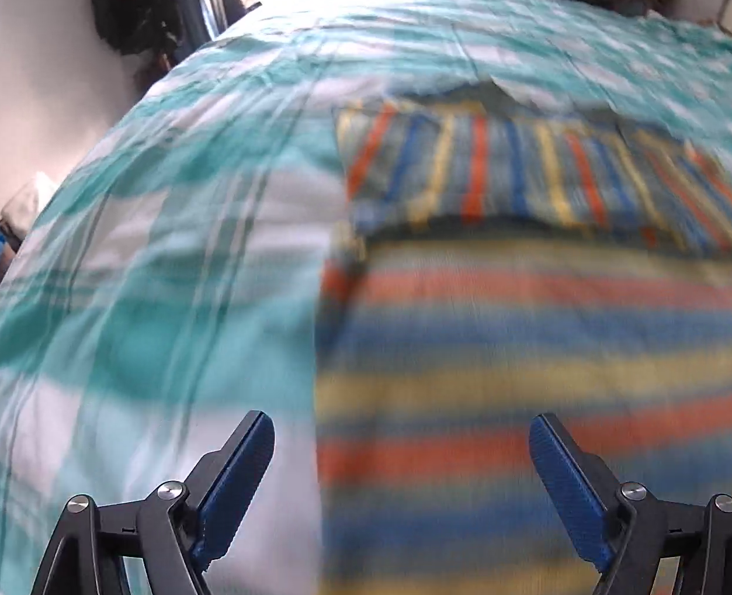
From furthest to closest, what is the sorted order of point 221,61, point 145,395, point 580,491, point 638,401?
point 221,61, point 145,395, point 638,401, point 580,491

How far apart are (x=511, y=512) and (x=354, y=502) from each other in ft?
0.186

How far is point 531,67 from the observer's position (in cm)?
35.2

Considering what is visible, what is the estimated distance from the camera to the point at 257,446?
0.325 feet

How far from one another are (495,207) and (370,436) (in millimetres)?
147

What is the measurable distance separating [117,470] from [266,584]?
0.304 feet

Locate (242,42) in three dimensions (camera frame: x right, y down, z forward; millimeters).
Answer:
(-231, -457, 501)

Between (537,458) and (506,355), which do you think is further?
(506,355)

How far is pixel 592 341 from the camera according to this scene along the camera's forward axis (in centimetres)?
14.1

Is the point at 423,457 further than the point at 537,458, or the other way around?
the point at 423,457

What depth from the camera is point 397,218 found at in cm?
19.7

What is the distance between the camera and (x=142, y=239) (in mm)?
224

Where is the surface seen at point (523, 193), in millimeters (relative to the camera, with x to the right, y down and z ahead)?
(98, -67, 206)

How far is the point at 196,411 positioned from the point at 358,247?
114 millimetres

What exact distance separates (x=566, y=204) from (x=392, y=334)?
0.146m

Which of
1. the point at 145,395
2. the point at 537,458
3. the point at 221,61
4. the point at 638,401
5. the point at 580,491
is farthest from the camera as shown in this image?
the point at 221,61

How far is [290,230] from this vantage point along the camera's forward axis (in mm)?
205

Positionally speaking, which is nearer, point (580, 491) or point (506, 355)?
point (580, 491)

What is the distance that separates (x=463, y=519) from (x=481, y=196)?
6.87 inches

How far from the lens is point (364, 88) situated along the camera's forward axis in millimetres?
309

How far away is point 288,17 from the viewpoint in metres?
0.606

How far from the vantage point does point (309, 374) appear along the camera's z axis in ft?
0.503

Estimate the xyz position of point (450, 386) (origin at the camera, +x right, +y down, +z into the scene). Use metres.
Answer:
(0.033, 0.035, 0.136)
